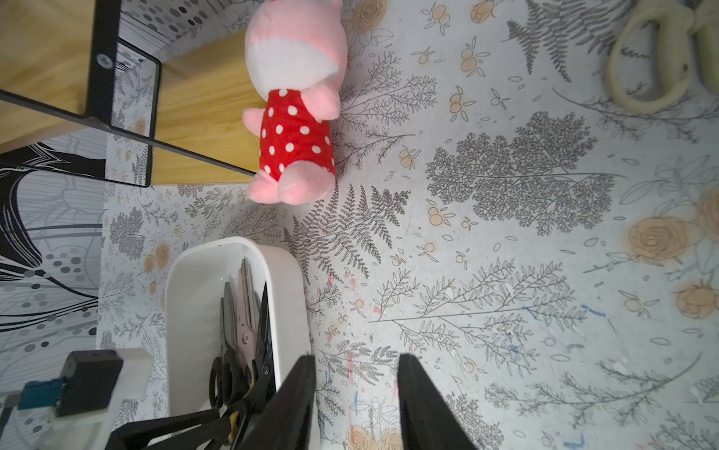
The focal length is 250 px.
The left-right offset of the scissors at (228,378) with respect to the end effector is 15 centimeters left.
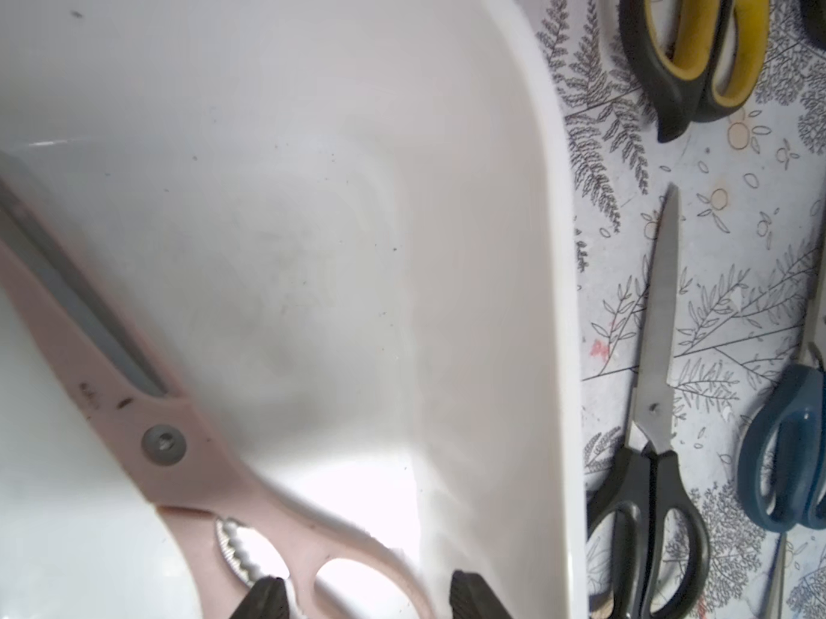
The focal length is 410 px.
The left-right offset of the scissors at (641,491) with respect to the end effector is 11 centimeters right.
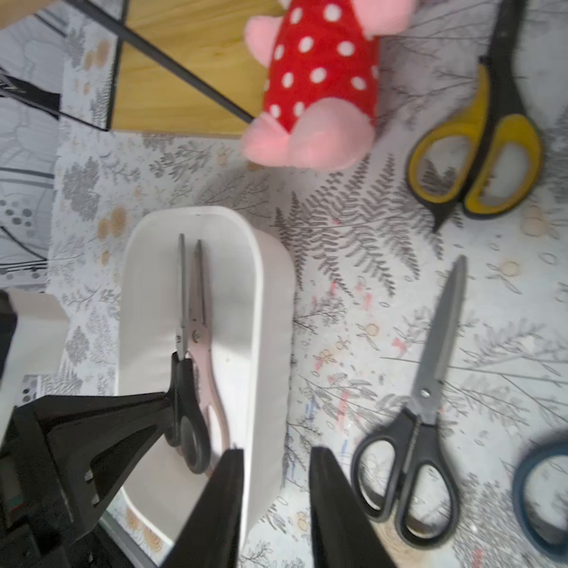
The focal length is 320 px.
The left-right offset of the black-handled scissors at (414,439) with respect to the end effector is 9 centimeters right.
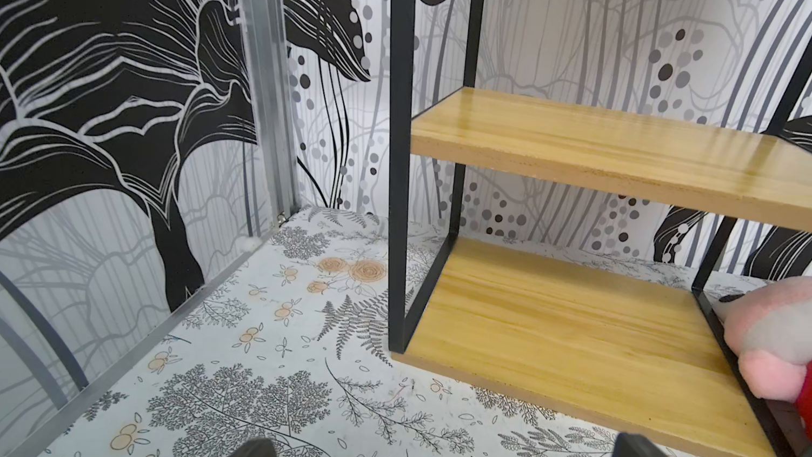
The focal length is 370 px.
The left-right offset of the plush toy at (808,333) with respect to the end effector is 28 centimeters right.
